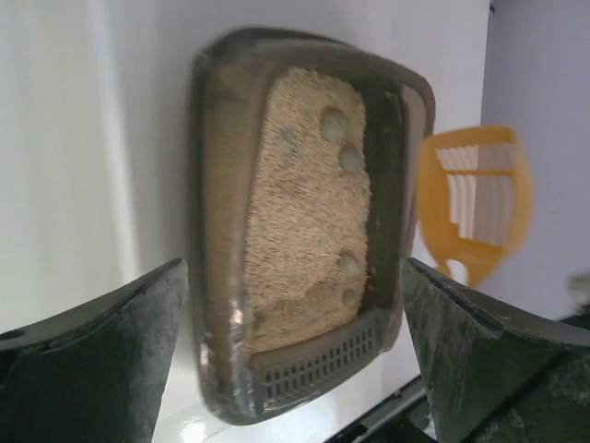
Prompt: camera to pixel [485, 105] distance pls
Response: About 0.716m.

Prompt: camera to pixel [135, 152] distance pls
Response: About 0.292m.

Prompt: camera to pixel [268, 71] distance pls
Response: About 0.235m.

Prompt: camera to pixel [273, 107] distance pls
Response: About 0.356m.

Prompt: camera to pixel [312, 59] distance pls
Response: About 0.253m.

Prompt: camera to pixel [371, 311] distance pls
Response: About 0.418m.

